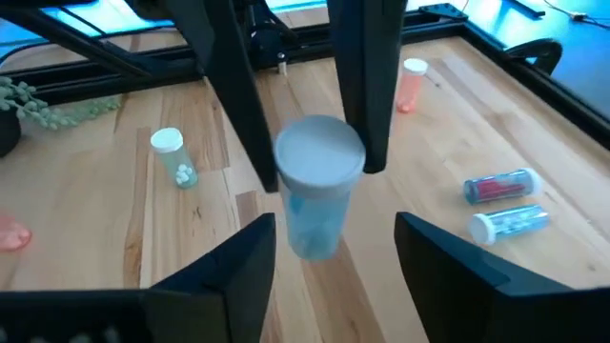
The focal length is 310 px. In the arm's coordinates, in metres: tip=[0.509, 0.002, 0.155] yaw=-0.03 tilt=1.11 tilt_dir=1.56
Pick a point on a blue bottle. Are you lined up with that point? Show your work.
Blue bottle: pixel (316, 186)
Spot straight below the gripper: (341, 224)
Error right in the image ≈ -0.009 m
Error up in the image ≈ -0.007 m, after correcting for the viewing angle (in raw pixels, the point is above the landing spot)
Image right, in the arm's axes = (cos(yaw), sin(yaw)) = (cos(-0.03), sin(-0.03)) = (1.000, -0.030)
Image up, in the arm's axes = (-sin(yaw), cos(yaw)) = (0.030, 1.000)
Move = error right × image right + error up × image up = -0.009 × (1.000, -0.030) + (-0.007) × (0.030, 1.000) = (-0.009, -0.007) m
New position = tip + move = (0.509, 0.002) + (-0.009, -0.007) = (0.500, -0.005) m
Length of the move = √((-0.009)² + (-0.007)²) = 0.011 m
Lined up (within 0.02 m)? 0.011 < 0.02, so yes
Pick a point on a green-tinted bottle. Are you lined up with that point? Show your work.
Green-tinted bottle: pixel (172, 156)
Spot straight below the gripper: (341, 224)
Error right in the image ≈ -0.142 m
Error up in the image ≈ 0.141 m
Image right, in the arm's axes = (cos(yaw), sin(yaw)) = (cos(-0.03), sin(-0.03)) = (1.000, -0.030)
Image up, in the arm's axes = (-sin(yaw), cos(yaw)) = (0.030, 1.000)
Move = error right × image right + error up × image up = -0.142 × (1.000, -0.030) + 0.141 × (0.030, 1.000) = (-0.138, 0.145) m
New position = tip + move = (0.509, 0.002) + (-0.138, 0.145) = (0.371, 0.147) m
Length of the move = √((-0.138)² + 0.145²) = 0.200 m
Lined up (within 0.02 m)? 0.200 ≥ 0.02, so no
